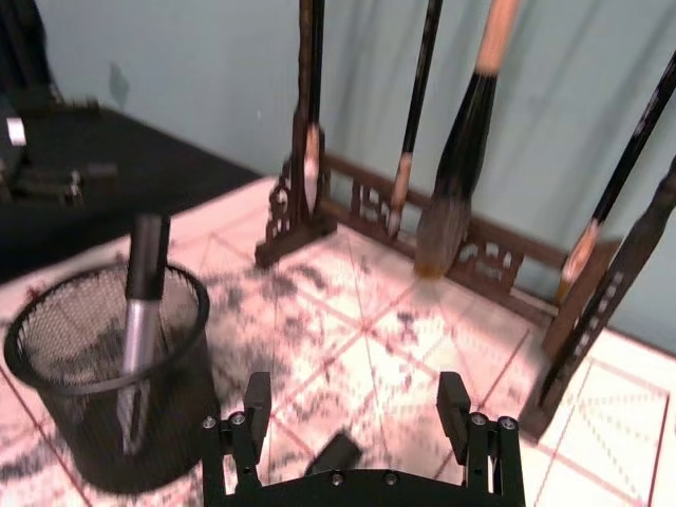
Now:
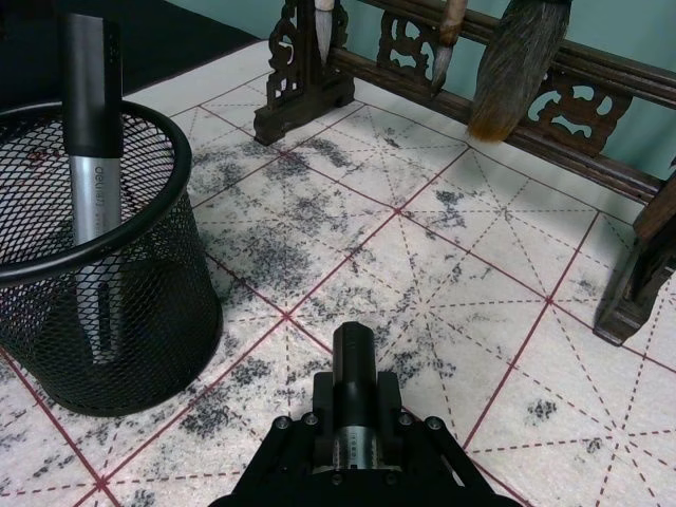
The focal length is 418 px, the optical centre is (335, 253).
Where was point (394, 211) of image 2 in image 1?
[362, 328]
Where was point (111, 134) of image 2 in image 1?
[156, 286]
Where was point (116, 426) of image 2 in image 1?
[133, 504]
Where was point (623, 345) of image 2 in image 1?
[539, 444]
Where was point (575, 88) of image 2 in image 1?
[487, 243]
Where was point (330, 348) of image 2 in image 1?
[304, 444]
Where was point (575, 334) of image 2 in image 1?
hidden
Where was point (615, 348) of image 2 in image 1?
[532, 446]
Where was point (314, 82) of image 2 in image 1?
[303, 222]
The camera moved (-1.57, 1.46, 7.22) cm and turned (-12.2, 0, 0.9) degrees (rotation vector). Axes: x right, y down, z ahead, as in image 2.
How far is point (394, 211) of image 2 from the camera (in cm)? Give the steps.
In image 1: (362, 328)
Lens distortion: small
With the camera's turn undone = (362, 328) rotated by (12.2, 0, -0.9) degrees = (362, 238)
Disparity in x = 362 − 394 = -32 px
Pixels from centre = 362 − 335 = 27 px
Depth = (focal length × move right − pixels from centre × move ahead) ÷ disparity = (418 × (-1.57) − 27 × 7.22) ÷ (-32) = (-656.26 − 194.94) ÷ (-32) = -851.2 ÷ (-32) = 26.6 cm
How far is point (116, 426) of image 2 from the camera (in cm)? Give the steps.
In image 1: (133, 504)
Lens distortion: small
With the camera's turn undone = (133, 504) rotated by (12.2, 0, -0.9) degrees = (155, 398)
Disparity in x = 155 − 116 = 39 px
Pixels from centre = 155 − 335 = -180 px
Depth = (focal length × move right − pixels from centre × move ahead) ÷ disparity = (418 × (-1.57) − (-180) × 7.22) ÷ 39 = (-656.26 − (-1299.6)) ÷ 39 = 643.34 ÷ 39 = 16.5 cm
